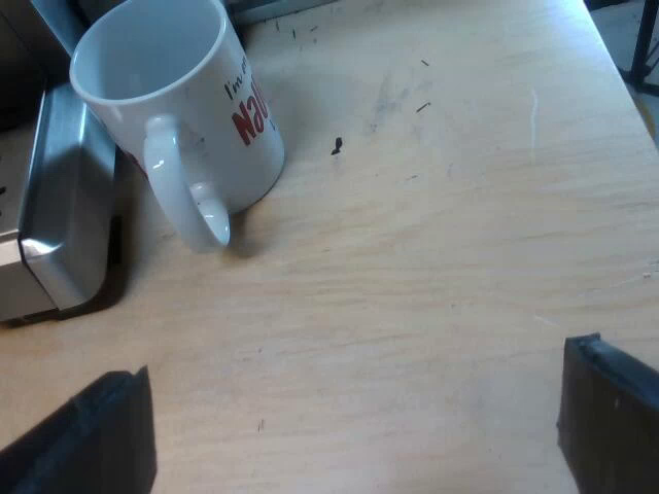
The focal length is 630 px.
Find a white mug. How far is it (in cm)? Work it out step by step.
Pixel: (175, 113)
Opposite edges: (130, 155), (250, 68)
Size in pixels = sqrt((250 - 130)^2 + (155 - 68)^2) = 148 px
Real size: about 7.4 cm
Depth = focal length * real size / size in pixels = 630 * 7.4 / 148 = 31.5 cm
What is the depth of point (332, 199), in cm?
34.7
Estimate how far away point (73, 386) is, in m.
0.323
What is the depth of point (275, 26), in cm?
43.7
